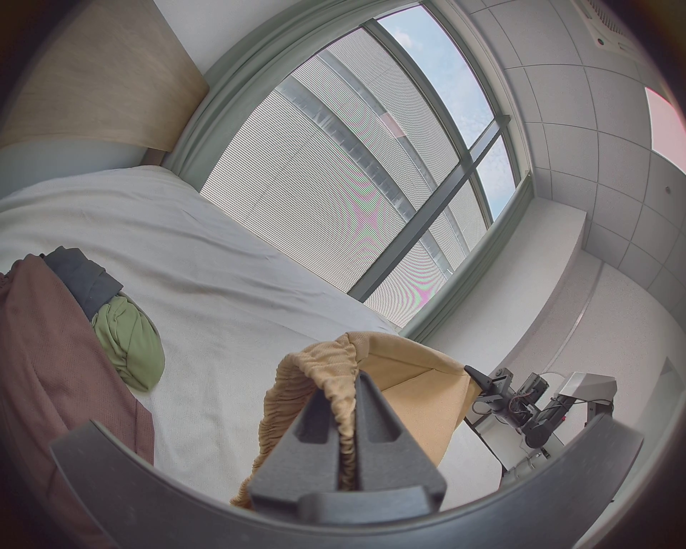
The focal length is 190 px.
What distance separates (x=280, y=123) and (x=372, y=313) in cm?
144.9

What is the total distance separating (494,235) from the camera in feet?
5.329

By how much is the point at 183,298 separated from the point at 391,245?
1449 millimetres

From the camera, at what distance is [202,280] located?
382 millimetres

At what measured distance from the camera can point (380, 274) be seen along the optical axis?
1463 mm

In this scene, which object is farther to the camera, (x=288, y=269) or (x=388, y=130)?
(x=388, y=130)

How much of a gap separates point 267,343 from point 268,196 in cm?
94.4

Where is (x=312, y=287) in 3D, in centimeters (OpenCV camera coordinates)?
(-15.8, 6.6, 95.7)

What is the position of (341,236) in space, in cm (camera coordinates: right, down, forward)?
(-0.6, -28.3, 133.8)

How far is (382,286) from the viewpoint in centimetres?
154.8

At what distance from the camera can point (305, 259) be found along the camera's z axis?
4.303 ft

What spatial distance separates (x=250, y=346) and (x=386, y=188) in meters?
1.334

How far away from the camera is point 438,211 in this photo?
4.524ft

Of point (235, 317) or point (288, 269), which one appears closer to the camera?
point (235, 317)

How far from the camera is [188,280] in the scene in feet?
1.124

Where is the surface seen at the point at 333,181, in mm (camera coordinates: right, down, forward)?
(-57, -614, 1138)

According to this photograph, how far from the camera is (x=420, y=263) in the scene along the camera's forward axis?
158.3 cm

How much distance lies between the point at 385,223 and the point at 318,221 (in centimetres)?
54.8

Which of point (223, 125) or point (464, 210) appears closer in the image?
point (223, 125)

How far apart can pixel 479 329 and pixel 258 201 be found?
7.396 ft

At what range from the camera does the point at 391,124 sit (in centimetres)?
106.5

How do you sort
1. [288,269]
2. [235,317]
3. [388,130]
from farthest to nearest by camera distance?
1. [388,130]
2. [288,269]
3. [235,317]

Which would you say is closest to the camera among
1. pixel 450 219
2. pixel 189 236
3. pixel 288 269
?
pixel 189 236
